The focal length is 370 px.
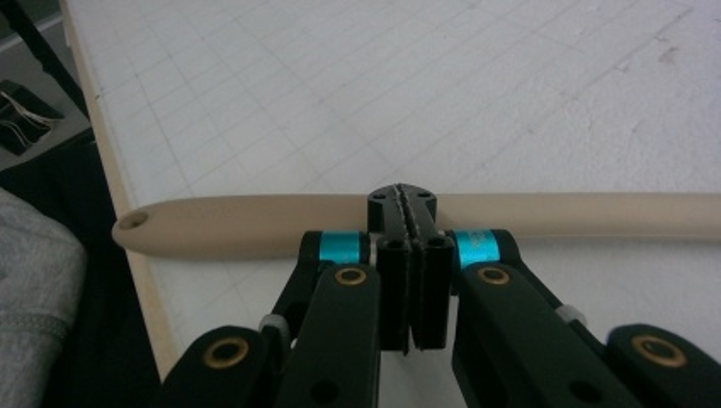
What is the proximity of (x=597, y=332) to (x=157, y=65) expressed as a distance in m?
0.26

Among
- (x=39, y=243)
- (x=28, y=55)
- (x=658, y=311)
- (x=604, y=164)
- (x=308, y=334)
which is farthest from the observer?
(x=28, y=55)

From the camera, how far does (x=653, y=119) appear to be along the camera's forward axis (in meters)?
0.13

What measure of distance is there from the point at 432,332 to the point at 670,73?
5.47 inches

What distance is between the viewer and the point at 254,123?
0.576ft

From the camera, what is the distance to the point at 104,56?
0.831 feet

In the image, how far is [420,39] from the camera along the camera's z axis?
0.599ft

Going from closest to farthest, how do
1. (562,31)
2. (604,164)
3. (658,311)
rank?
(658,311)
(604,164)
(562,31)

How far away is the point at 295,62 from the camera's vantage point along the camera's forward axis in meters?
0.20

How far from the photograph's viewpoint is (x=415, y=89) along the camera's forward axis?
0.536 ft

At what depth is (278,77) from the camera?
0.631 feet

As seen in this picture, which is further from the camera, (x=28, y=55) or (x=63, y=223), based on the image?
(x=28, y=55)

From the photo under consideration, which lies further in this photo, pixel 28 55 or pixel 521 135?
pixel 28 55

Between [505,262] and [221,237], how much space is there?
92mm

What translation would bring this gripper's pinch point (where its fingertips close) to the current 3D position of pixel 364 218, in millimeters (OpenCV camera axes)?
(-8, -4, 2)

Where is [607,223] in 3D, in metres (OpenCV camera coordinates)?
(0.074, 0.006, 0.109)

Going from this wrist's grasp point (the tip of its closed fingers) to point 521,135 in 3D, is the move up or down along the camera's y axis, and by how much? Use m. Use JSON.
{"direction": "up", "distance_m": 0.034}

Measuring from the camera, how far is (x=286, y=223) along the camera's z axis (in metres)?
0.12

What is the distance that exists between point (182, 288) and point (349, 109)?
10.1cm

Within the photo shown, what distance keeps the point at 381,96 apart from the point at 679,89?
0.11 metres

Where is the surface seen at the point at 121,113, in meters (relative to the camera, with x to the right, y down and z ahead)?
(-0.136, -0.052, 0.208)

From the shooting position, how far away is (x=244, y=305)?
0.423 ft

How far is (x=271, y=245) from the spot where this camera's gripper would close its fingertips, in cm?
4.0

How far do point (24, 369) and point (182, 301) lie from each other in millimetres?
136

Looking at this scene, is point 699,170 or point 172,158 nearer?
point 699,170

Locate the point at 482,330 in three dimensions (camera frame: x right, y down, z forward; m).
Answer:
(0.021, 0.022, 0.063)

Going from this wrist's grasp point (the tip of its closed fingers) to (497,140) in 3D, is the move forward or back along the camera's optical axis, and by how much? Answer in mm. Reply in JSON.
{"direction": "forward", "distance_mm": 26}
